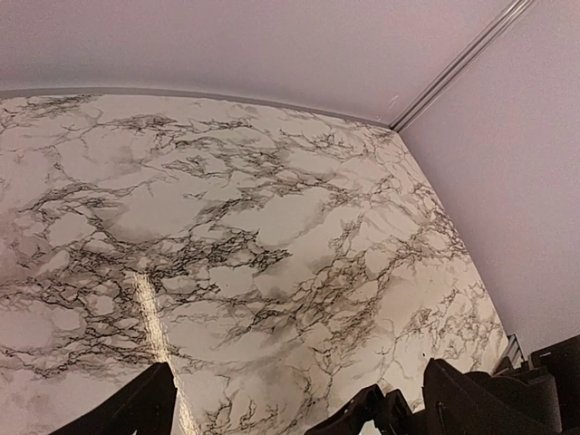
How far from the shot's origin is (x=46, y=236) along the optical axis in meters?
0.264

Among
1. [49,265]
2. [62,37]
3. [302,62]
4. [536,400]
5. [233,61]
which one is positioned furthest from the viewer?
[302,62]

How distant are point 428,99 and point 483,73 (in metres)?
0.191

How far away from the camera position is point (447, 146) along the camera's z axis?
0.802 metres

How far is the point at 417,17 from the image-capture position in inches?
21.23

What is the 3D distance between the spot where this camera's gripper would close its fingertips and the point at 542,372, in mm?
203

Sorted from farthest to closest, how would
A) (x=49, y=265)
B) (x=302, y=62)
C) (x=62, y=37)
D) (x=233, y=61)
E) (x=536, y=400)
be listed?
1. (x=302, y=62)
2. (x=233, y=61)
3. (x=62, y=37)
4. (x=49, y=265)
5. (x=536, y=400)

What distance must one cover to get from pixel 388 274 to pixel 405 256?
0.261 ft

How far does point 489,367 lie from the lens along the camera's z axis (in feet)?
1.782

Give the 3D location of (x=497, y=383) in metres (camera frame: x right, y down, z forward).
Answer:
(0.121, 0.096, 0.140)

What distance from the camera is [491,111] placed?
68.1 centimetres

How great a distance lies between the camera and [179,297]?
31.8 centimetres

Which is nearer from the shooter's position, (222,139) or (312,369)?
(312,369)

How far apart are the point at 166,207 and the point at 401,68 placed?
2.155ft

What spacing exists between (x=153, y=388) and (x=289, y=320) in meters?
0.306

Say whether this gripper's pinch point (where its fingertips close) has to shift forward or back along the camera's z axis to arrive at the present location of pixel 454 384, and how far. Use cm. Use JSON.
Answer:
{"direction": "back", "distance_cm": 2.2}

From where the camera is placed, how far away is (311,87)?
2.098 ft

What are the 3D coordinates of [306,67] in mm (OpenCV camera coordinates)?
(23, -327, 583)

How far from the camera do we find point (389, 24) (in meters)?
0.539

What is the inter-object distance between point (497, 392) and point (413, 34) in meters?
0.721

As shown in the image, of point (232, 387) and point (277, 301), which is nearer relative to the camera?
point (232, 387)

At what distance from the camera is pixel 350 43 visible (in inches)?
22.06

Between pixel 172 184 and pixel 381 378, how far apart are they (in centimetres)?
40.0

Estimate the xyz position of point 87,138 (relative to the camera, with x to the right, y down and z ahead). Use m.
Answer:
(-0.290, -0.120, 0.347)

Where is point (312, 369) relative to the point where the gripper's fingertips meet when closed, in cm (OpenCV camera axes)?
(1.9, 12.7, 25.9)

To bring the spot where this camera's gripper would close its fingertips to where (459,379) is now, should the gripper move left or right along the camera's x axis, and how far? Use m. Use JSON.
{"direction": "right", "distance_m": 0.047}

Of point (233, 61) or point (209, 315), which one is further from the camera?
point (233, 61)
